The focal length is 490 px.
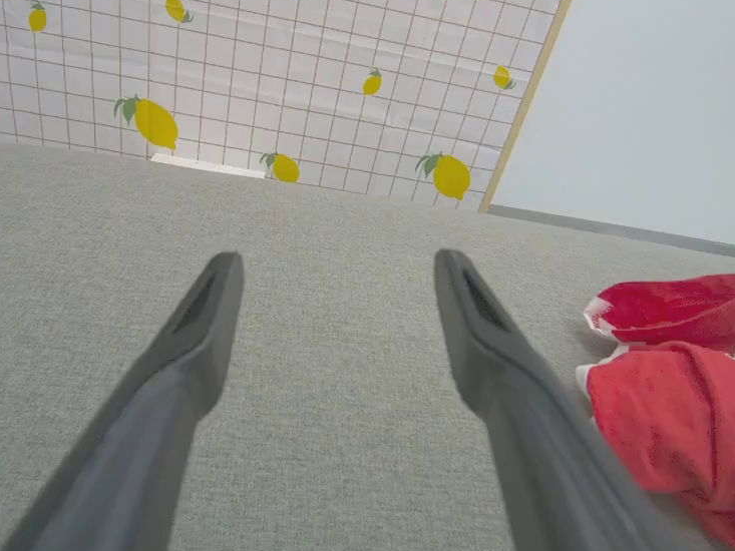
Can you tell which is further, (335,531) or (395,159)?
(395,159)

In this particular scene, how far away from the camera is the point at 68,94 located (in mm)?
832

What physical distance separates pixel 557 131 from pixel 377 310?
0.989 meters

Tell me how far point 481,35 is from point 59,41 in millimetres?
749

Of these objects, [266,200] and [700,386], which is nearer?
[700,386]

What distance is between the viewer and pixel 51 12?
0.746 meters

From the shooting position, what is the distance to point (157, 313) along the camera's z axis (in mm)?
270

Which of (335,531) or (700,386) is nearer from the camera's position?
(335,531)

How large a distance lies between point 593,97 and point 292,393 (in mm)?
1103

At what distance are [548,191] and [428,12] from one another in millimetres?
584

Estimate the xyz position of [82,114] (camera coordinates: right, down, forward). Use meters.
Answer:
(-0.541, -0.306, 0.857)

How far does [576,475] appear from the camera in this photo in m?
0.069

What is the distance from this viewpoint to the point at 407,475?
233mm

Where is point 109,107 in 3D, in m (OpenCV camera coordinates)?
(-0.486, -0.317, 0.856)

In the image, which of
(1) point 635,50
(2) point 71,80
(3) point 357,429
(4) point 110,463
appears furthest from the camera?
(1) point 635,50

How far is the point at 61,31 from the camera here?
76.5 cm

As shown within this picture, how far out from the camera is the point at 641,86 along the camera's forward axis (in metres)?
1.098

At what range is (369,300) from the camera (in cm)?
32.6

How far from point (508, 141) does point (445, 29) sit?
256 millimetres

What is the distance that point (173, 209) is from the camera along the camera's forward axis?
14.31 inches

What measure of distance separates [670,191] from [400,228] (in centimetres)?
112.5

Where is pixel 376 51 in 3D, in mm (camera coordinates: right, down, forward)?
(16, -403, 852)

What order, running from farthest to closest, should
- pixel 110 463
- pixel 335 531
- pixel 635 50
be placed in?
pixel 635 50 > pixel 335 531 > pixel 110 463
